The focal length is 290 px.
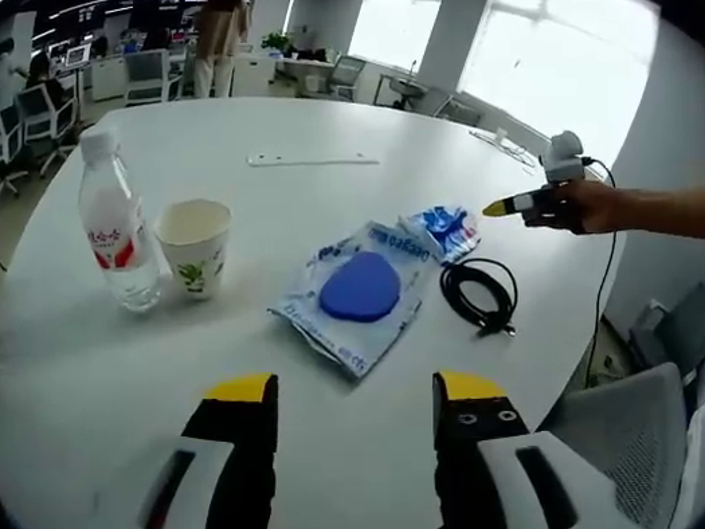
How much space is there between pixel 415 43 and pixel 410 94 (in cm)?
91.9

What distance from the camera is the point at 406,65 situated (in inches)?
114.34

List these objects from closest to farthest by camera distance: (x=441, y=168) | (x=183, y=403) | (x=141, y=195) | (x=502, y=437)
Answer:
(x=502, y=437), (x=183, y=403), (x=141, y=195), (x=441, y=168)

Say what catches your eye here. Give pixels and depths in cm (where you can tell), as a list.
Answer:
- smaller blue wipes packet (442, 230): 40.8 cm
- white table (321, 106): 91.3 cm
- coiled black cable (480, 292)
- water bottle (117, 227)
- paper cup (195, 247): 20.4 cm

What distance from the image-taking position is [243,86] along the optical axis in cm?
240.1

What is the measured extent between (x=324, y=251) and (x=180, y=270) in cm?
16.9

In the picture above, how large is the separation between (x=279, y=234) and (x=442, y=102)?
1476mm

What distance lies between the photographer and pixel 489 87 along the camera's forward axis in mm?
2140

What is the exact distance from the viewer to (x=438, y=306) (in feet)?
1.06

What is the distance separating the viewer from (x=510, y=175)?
895mm

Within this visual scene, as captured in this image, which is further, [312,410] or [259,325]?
[259,325]

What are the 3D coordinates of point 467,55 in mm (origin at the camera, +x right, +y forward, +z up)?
(1154, 2097, 2071)

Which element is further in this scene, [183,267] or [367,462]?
[183,267]

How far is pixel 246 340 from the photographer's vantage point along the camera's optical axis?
237mm

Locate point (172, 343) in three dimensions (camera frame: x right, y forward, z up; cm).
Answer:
(-16.0, 21.0, -7.2)

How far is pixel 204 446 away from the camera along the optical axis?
2.35 inches

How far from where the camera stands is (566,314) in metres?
0.37

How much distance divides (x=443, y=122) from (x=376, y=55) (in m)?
2.94
